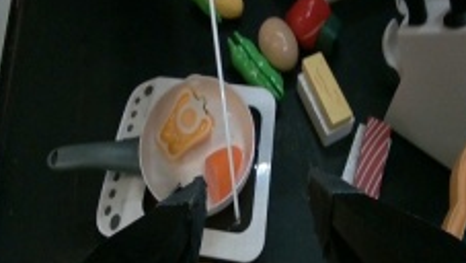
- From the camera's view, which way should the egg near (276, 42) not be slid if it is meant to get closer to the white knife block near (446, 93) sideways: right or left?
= left
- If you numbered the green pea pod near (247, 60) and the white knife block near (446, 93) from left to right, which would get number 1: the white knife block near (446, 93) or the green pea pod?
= the green pea pod
